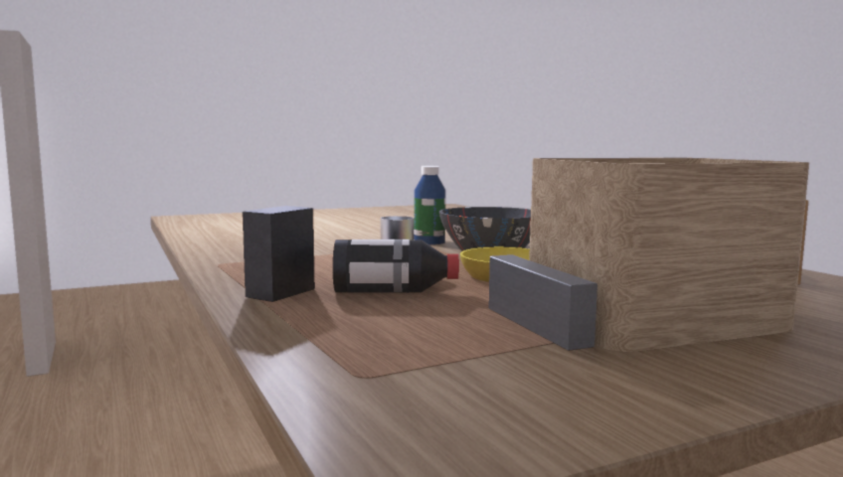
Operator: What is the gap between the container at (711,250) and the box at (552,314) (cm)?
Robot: 0.5 cm
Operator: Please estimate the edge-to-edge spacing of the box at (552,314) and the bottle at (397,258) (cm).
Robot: 6.5 cm
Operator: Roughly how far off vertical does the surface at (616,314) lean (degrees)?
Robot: 0 degrees
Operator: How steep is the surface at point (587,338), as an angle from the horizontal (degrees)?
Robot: 90 degrees
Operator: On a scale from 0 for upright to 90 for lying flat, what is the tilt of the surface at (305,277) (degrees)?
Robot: 0 degrees
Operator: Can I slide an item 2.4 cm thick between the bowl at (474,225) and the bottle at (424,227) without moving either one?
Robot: no
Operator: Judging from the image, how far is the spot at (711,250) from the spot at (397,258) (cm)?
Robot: 32.2 cm
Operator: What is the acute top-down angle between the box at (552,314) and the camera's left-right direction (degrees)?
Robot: 68 degrees
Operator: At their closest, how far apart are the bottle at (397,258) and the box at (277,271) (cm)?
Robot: 2.7 cm
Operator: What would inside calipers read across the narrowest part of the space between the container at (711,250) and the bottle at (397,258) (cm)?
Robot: 8.8 cm
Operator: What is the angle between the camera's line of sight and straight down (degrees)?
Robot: 81 degrees
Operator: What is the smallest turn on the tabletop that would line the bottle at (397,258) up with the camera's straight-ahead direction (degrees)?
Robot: 90 degrees
